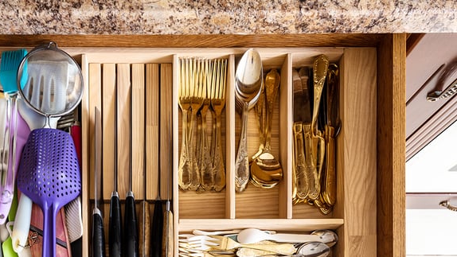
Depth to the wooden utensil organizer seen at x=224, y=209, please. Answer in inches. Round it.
50 in
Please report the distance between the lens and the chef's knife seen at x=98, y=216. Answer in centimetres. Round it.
123 cm
